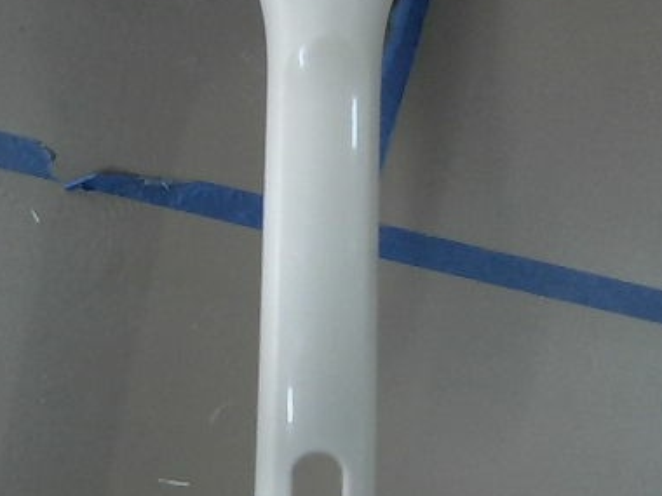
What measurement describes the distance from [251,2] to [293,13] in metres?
0.06

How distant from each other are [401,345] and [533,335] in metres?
0.04

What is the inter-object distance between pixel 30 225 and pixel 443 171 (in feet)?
0.39

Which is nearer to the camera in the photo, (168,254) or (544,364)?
(168,254)

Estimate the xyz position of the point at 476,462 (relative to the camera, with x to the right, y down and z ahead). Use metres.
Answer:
(0.046, 0.068, 0.256)

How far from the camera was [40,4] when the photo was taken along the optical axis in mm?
208

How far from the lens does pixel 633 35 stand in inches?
8.84

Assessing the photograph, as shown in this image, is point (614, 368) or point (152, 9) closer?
point (152, 9)

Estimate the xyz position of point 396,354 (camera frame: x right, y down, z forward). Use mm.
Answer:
(20, 32, 243)

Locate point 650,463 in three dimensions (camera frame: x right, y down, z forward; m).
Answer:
(0.101, 0.069, 0.262)

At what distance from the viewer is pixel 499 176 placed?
0.23 meters

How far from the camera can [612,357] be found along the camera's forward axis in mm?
251

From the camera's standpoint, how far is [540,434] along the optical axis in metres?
0.26

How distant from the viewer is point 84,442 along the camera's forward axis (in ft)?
0.80

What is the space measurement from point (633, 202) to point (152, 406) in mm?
153

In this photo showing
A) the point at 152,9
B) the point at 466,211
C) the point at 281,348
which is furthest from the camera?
the point at 466,211

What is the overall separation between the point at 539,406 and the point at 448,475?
36 millimetres

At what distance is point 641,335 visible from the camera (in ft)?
0.82

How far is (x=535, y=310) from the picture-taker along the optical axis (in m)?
0.24

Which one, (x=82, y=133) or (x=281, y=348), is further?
(x=82, y=133)

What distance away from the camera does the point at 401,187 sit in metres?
0.23

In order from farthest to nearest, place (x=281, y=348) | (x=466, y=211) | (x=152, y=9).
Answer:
(x=466, y=211), (x=152, y=9), (x=281, y=348)

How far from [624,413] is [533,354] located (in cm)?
3.7
